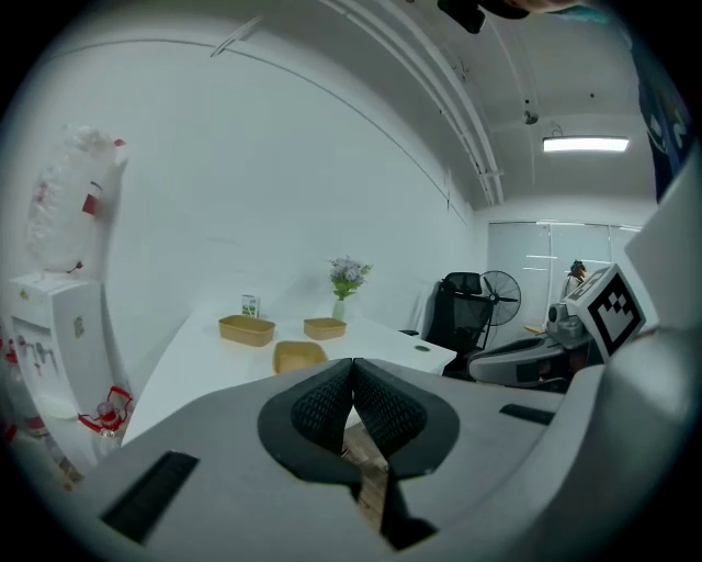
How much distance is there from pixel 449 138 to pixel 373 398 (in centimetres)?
305.2

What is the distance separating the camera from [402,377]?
80 mm

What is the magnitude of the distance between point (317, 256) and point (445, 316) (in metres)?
1.271

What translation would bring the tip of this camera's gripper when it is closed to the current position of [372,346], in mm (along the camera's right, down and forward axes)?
(71, 200, 493)

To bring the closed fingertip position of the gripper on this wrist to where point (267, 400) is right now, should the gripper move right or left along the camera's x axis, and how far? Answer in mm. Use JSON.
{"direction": "left", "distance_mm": 44}

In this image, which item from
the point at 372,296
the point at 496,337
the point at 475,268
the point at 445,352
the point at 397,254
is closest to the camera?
the point at 445,352

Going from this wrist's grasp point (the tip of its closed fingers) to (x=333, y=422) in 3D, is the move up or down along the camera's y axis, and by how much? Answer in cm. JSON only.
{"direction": "down", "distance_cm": 3.0}

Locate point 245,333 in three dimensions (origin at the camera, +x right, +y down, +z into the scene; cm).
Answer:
(-30.8, 15.5, 42.1)

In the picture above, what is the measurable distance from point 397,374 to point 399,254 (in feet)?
4.179

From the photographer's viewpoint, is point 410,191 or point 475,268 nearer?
point 410,191

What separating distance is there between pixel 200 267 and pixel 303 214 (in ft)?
1.704

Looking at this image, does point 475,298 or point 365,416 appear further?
point 475,298

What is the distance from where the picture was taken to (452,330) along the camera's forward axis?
130.0 cm

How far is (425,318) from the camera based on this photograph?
1662 mm

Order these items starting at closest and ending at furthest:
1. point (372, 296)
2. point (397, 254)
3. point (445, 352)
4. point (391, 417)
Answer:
point (391, 417) → point (445, 352) → point (372, 296) → point (397, 254)

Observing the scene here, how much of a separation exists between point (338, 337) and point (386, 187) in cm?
109.0

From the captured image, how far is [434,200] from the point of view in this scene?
162.7cm

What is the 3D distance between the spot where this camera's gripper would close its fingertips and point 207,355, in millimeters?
432

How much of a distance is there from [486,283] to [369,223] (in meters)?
2.265

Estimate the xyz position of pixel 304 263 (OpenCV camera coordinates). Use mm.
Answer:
(-235, -79, 807)

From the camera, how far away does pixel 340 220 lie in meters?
0.912

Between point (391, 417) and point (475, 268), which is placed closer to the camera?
point (391, 417)

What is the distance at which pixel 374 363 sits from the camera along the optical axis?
0.320 ft

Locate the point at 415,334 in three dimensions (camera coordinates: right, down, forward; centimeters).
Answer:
(56.2, 48.1, 137.4)

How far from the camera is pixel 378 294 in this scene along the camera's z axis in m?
1.167

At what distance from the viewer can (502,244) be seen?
2310 millimetres

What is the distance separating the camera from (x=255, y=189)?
62.1 cm
